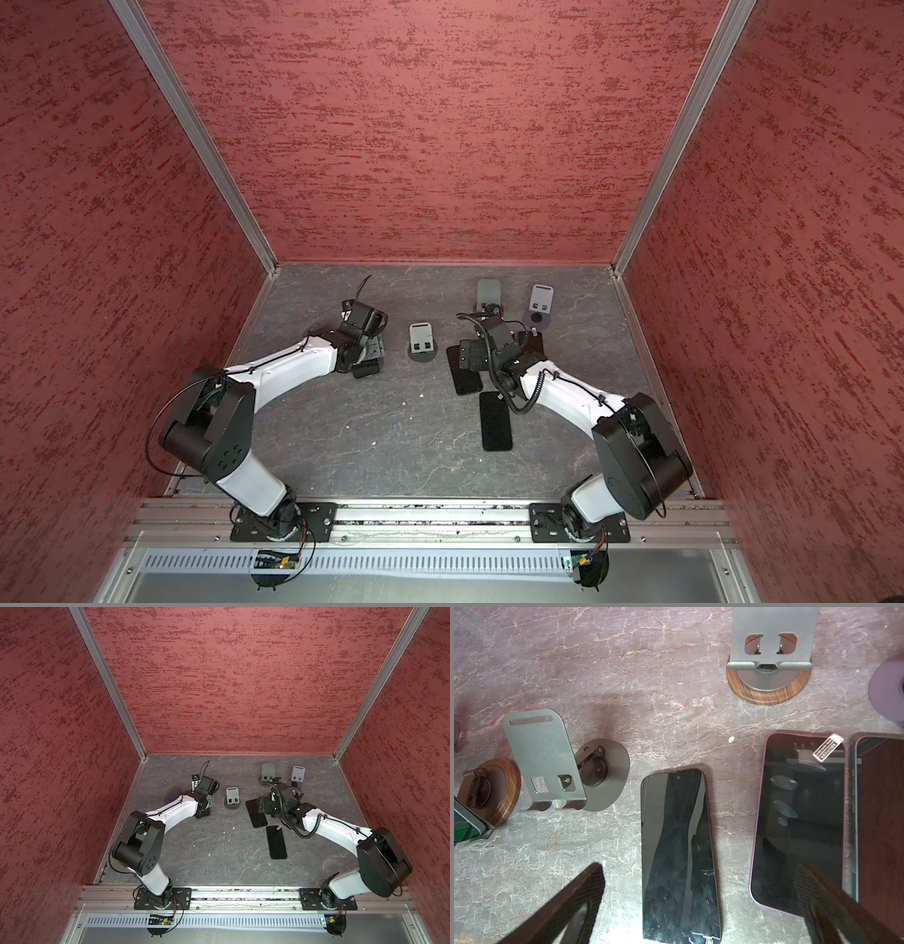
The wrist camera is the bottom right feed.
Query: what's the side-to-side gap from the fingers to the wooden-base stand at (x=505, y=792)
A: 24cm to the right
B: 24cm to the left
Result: B
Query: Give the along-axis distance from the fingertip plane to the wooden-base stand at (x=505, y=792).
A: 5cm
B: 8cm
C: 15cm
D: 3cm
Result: C
